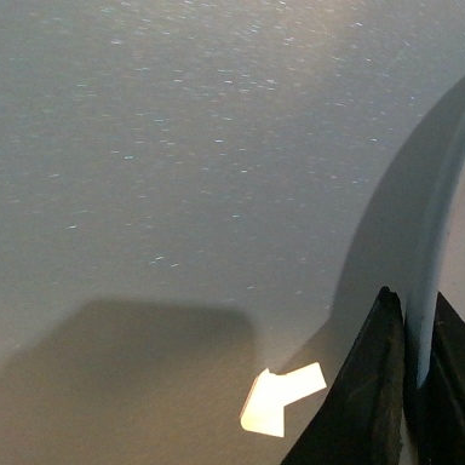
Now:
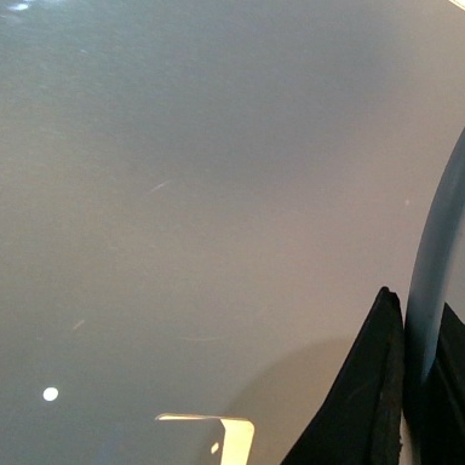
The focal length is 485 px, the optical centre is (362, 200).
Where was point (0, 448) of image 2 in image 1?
out of view
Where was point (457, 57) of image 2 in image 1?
out of view
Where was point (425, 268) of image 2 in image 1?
on the gripper
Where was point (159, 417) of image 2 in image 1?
out of view
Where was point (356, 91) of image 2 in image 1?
out of view
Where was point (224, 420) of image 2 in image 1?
out of view
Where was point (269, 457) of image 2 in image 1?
out of view
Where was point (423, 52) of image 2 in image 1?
out of view
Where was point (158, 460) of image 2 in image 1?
out of view
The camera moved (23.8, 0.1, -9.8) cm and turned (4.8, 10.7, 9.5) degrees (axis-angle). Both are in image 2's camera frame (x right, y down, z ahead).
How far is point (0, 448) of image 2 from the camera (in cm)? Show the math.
In image 1: out of view, so can't triangulate
Depth by eye: about 25.3 cm
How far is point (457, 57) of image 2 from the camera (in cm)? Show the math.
In image 1: out of view, so can't triangulate
Depth by eye: about 47.7 cm
